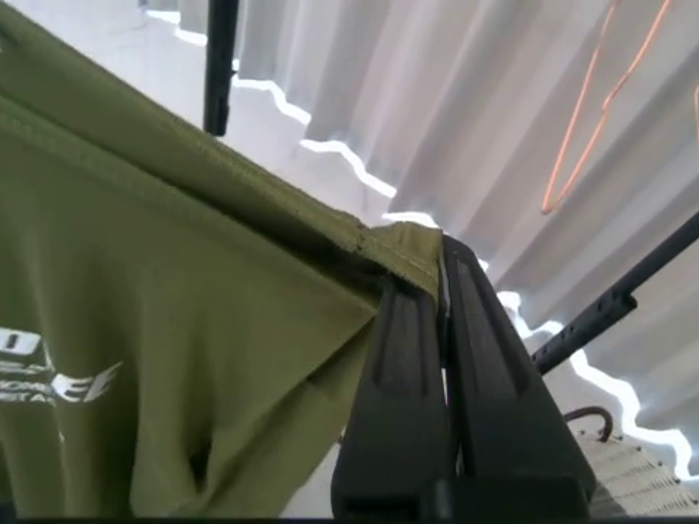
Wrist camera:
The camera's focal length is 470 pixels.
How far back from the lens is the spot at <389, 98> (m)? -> Maybe 1.458 m.
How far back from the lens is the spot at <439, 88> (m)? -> Maybe 1.319 m.
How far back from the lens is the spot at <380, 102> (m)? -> Maybe 1.493 m.
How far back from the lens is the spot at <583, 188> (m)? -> Maybe 1.138 m.
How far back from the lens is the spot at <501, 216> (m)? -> Maybe 1.386 m.
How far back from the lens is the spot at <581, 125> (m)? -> Maybe 1.081 m.
